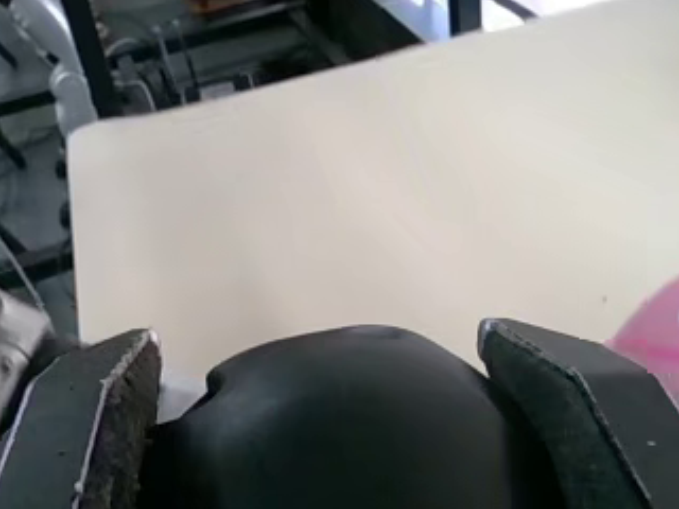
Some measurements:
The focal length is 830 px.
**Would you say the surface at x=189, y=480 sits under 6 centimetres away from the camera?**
nope

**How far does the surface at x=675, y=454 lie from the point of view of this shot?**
6.9 centimetres

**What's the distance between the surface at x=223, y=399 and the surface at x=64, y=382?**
1.7 centimetres

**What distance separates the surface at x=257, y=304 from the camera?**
57.3 centimetres

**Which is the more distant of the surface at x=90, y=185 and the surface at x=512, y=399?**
the surface at x=90, y=185

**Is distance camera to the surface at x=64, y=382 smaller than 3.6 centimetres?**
nope

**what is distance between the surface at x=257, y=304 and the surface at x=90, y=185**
27.4 centimetres

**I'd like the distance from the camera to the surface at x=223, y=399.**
8.5 centimetres

